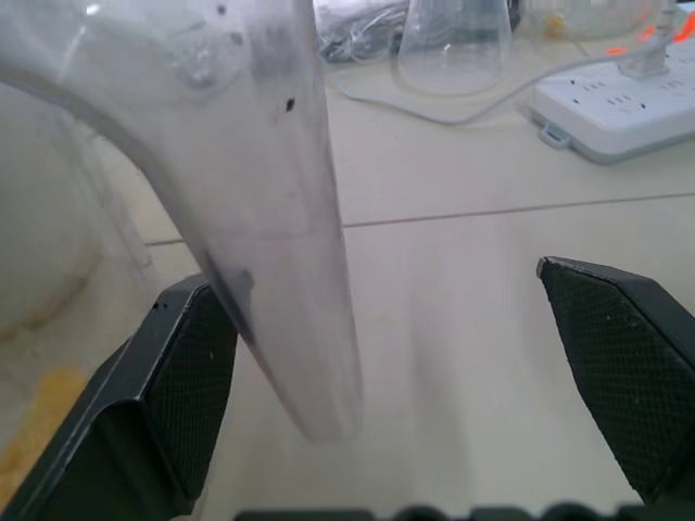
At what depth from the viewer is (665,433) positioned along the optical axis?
62 millimetres

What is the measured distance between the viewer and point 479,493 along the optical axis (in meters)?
0.145

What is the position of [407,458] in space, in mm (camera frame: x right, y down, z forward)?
(24, 73, 155)

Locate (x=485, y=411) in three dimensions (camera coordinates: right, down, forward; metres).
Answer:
(0.056, 0.060, 0.167)

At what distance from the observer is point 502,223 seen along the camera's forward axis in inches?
9.62

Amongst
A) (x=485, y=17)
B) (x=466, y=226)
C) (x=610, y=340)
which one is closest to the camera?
(x=610, y=340)

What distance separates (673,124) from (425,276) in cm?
20.2

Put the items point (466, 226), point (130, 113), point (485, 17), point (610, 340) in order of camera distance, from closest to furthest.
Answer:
point (130, 113)
point (610, 340)
point (466, 226)
point (485, 17)

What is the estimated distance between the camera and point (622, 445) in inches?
2.83

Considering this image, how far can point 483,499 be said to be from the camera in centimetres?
14.3

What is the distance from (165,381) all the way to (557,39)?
1.582ft

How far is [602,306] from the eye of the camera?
0.254ft

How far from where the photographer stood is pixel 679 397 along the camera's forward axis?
6.1 cm

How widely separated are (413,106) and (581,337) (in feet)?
0.984

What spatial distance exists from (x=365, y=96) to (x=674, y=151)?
0.756 ft

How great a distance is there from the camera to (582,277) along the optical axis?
0.084 meters

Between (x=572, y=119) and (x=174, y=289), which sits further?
(x=572, y=119)

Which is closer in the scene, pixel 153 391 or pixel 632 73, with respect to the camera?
pixel 153 391

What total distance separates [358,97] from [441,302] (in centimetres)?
22.9

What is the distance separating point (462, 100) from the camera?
1.152 feet

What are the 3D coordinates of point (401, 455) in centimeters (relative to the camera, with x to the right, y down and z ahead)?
(2.1, 7.2, 15.6)

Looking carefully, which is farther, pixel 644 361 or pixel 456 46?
pixel 456 46

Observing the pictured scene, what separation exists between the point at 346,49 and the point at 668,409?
1.442 feet
